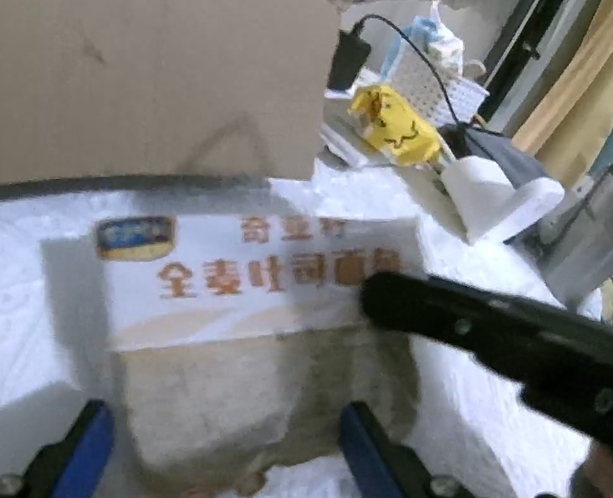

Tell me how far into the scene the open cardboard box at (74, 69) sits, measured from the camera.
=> 13.1 cm from the camera.
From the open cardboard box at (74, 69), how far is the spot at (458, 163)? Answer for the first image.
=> 32.7 cm
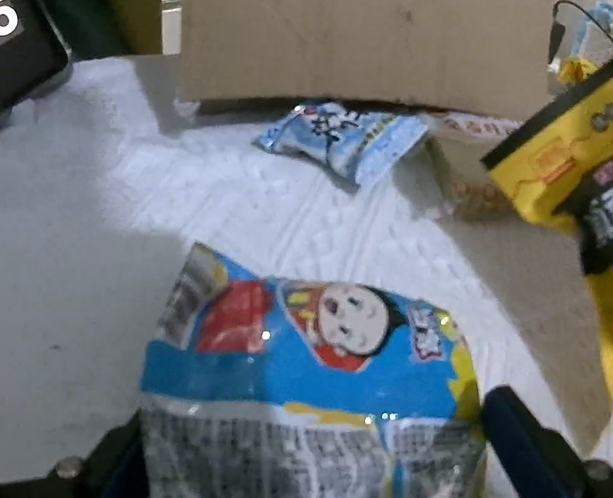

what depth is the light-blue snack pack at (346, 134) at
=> Looks like 19.2 cm.
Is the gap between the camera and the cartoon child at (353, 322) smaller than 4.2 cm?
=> No
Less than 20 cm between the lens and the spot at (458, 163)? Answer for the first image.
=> No
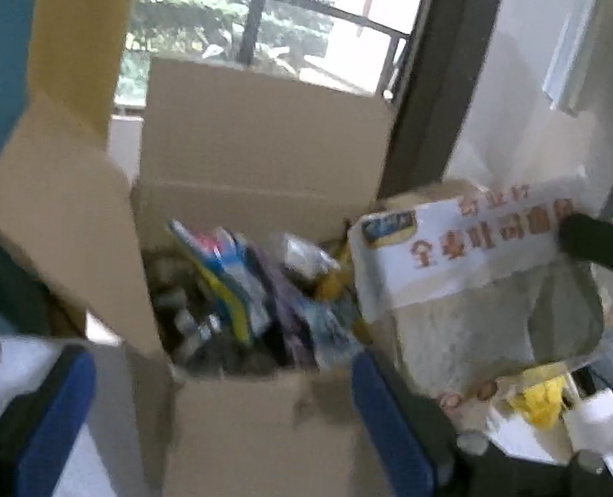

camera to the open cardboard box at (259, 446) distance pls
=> That's 22.3 cm.
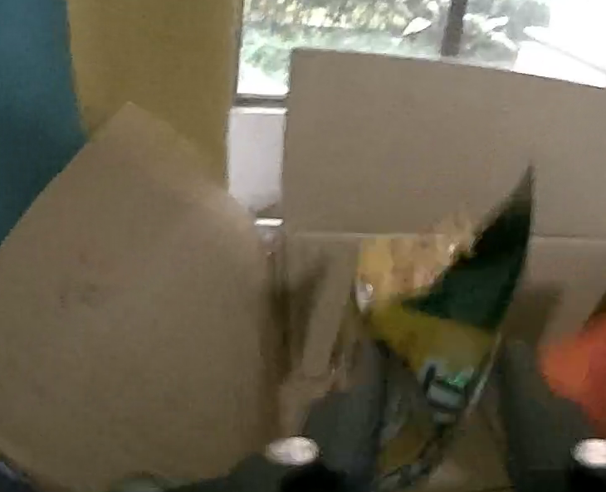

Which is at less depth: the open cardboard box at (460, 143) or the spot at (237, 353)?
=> The spot at (237, 353).
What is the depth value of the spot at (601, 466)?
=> About 6.4 cm from the camera.
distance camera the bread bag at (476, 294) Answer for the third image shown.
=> I'd estimate 16.4 cm.
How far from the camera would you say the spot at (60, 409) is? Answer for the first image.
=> Roughly 11.2 cm from the viewpoint.
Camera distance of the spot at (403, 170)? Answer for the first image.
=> It's roughly 39.6 cm from the lens.
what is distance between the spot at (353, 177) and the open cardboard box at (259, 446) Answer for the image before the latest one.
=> approx 32.3 cm
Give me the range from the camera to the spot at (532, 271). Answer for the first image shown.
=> 40.5 cm from the camera.
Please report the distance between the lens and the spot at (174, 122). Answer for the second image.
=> I'd say 23.0 cm.
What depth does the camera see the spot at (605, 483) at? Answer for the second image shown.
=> 5.0 cm or so.
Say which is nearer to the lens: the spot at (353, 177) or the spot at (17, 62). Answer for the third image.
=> The nearer one is the spot at (17, 62).
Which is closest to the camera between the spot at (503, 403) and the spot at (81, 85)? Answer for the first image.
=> The spot at (81, 85) is nearer the lens.
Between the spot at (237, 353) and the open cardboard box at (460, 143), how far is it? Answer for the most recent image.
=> About 19.2 cm.
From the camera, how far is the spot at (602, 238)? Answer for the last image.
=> It's 33.3 cm away.
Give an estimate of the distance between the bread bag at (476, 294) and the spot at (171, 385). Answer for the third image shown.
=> Roughly 14.2 cm in a straight line.
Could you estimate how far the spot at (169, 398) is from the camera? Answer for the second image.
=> It's about 8.1 cm away.
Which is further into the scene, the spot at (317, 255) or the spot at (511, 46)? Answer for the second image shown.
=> That would be the spot at (511, 46).
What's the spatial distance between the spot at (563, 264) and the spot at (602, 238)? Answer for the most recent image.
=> Best guess: 3.8 cm.
